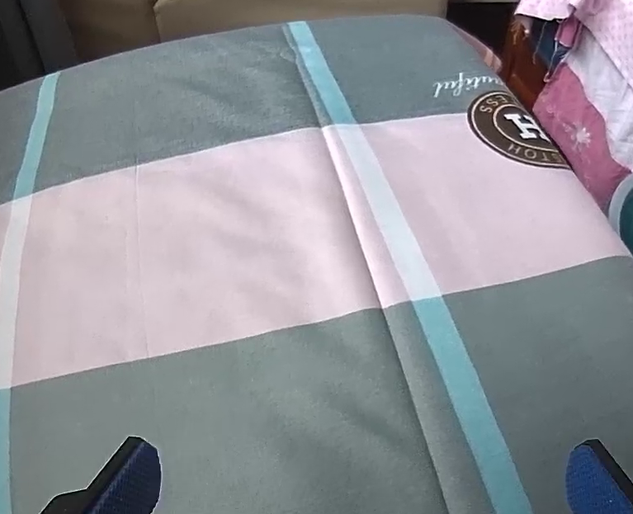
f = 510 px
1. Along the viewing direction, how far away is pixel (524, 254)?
About 242 millimeters
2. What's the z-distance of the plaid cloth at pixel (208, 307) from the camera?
About 229 millimeters
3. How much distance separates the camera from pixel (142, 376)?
About 208 millimeters
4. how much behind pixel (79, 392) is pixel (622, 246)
About 42 millimeters
